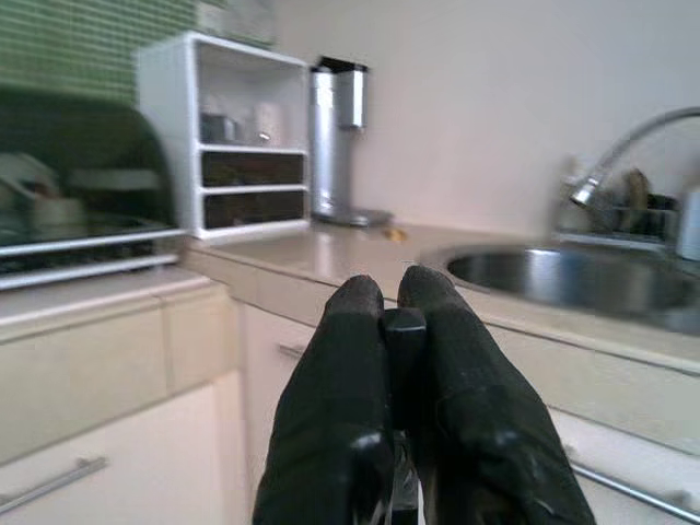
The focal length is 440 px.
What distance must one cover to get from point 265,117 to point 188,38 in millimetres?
222

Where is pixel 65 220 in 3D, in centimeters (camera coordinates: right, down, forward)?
(-45.6, -5.9, 71.0)

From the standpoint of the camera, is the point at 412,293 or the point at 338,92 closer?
the point at 412,293

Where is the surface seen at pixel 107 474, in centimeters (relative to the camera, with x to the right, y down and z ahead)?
(-35.0, 31.7, 64.2)

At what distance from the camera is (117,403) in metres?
0.644

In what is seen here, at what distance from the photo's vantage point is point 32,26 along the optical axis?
37.01 inches

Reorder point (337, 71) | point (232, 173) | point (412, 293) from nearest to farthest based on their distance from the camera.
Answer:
point (412, 293)
point (232, 173)
point (337, 71)

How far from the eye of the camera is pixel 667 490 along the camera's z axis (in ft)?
1.232

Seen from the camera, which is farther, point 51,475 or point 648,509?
point 51,475

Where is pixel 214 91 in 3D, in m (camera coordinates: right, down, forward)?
(-0.305, -0.380, 1.013)

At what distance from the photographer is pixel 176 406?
0.715 meters

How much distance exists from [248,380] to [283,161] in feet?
1.618

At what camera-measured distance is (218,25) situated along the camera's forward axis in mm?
1250

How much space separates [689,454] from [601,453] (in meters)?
0.067

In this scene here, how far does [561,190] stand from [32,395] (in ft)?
3.076

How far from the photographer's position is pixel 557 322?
17.37 inches

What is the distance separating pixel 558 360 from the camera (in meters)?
0.420

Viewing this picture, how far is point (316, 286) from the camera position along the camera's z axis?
0.627 meters

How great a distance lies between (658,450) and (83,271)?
0.778 m

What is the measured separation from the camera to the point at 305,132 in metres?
1.054

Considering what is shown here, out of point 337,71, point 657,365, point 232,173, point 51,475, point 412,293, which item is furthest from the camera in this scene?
point 337,71

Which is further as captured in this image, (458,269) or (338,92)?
(338,92)

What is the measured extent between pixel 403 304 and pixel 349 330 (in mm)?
30
